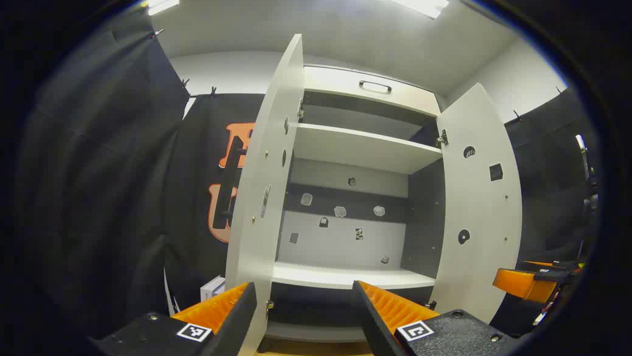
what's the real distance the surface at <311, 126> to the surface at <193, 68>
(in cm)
168.7
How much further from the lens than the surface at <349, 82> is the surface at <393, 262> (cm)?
10.3
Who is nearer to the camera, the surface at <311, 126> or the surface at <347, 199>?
surface at <311, 126>
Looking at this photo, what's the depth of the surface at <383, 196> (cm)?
76.5
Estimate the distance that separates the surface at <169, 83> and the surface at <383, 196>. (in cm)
125.8
